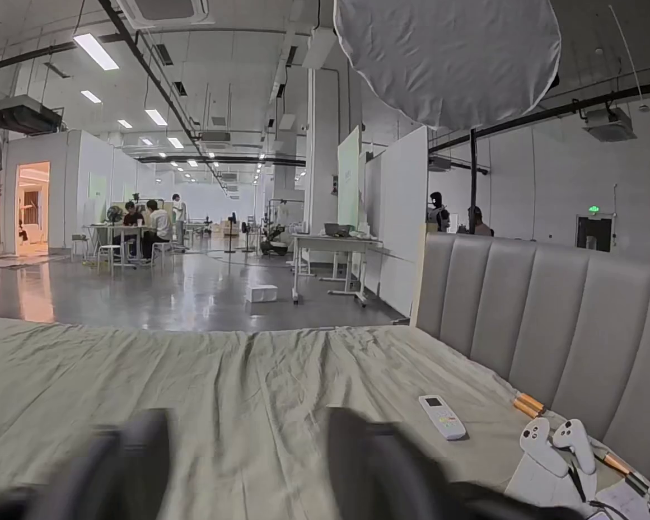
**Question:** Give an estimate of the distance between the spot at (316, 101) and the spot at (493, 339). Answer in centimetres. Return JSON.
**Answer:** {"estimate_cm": 613.6}

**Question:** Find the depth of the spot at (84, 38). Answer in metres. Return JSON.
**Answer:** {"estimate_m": 2.693}

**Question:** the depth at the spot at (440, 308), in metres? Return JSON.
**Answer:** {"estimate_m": 1.019}

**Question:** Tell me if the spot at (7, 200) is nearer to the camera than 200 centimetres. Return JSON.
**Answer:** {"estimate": false}

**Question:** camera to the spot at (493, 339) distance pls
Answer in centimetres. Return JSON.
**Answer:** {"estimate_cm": 78.0}

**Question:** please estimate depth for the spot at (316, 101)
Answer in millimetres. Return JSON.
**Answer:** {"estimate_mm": 5896}

